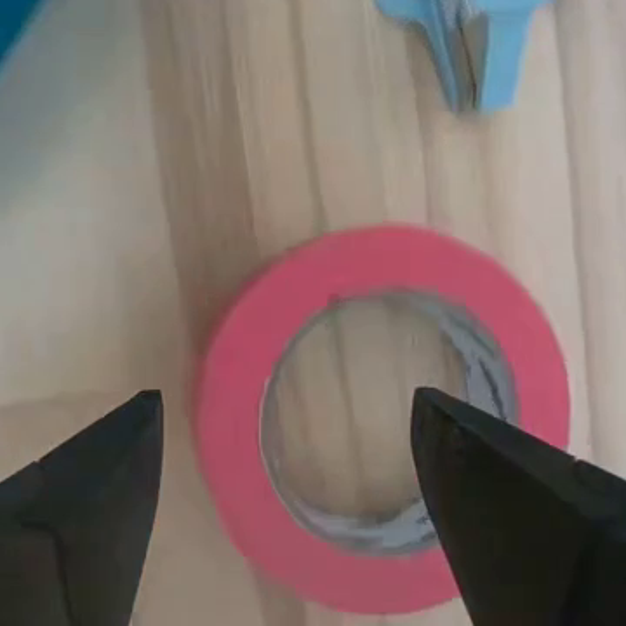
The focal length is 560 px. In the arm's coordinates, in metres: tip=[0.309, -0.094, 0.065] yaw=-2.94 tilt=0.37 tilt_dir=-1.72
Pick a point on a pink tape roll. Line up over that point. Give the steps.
Pink tape roll: pixel (383, 418)
Spot straight below the gripper: (252, 379)
Offset right in the picture ≈ 0.051 m
Offset up in the picture ≈ -0.017 m
Picture right, in the arm's axes = (cos(yaw), sin(yaw)) = (cos(-2.94), sin(-2.94)) = (-0.980, -0.200)
Picture up, in the arm's axes = (-sin(yaw), cos(yaw)) = (0.200, -0.980)
Move = offset right * picture right + offset up * picture up = 0.051 * (-0.980, -0.200) + (-0.017) * (0.200, -0.980) = (-0.053, 0.006) m
Target = tip + move = (0.309, -0.094) + (-0.053, 0.006) = (0.256, -0.088) m
Length of the move = sqrt((-0.053)^2 + 0.006^2) = 0.053 m
Already lined up (within 0.02 m)? 0.053 >= 0.02, so no
